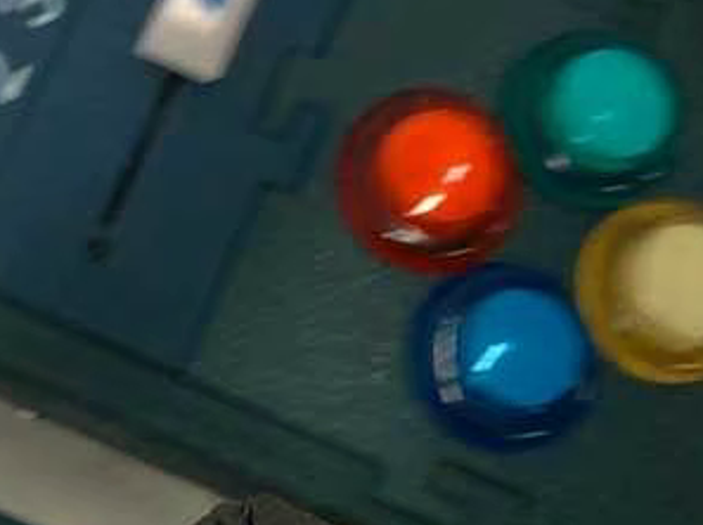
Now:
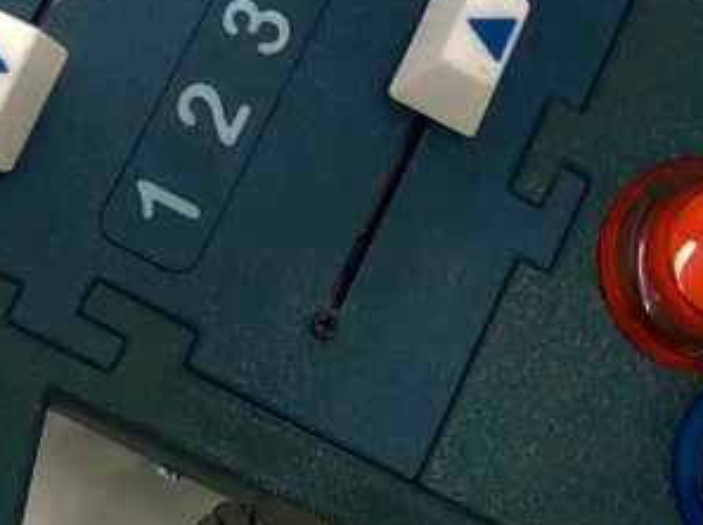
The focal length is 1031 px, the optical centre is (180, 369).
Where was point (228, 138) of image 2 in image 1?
[9, 95]
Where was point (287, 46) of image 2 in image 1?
[60, 16]
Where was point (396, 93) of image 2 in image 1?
[142, 50]
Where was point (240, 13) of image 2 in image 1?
out of view
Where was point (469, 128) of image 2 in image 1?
[209, 76]
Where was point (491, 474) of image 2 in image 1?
[246, 365]
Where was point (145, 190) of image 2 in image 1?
out of view
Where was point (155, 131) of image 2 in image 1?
out of view
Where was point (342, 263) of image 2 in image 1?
[110, 194]
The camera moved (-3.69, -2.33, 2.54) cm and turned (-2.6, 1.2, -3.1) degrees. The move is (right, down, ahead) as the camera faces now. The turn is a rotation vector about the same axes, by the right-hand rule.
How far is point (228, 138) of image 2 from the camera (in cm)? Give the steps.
Match in image 1: (9, 95)
Lens distortion: small
With the camera's turn undone = (9, 95) rotated by (2.6, -1.2, 3.1) degrees = (1, 34)
Disparity in x = 1 - 228 = -227 px
Pixels from centre = 1 - 180 = -179 px
Depth = (focal length * move right - pixels from centre * move ahead) / disparity = (1031 * (-3.69) - (-179) * 2.54) / (-227) = (-3804.39 - (-454.66)) / (-227) = -3349.73 / (-227) = 14.8 cm
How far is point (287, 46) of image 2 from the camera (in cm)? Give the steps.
Match in image 1: (60, 16)
Lens distortion: small
With the camera's turn undone = (60, 16) rotated by (2.6, -1.2, 3.1) degrees = (57, -45)
Disparity in x = 57 - 287 = -230 px
Pixels from centre = 57 - 180 = -123 px
Depth = (focal length * move right - pixels from centre * move ahead) / disparity = (1031 * (-3.69) - (-123) * 2.54) / (-230) = (-3804.39 - (-312.42)) / (-230) = -3491.97 / (-230) = 15.2 cm
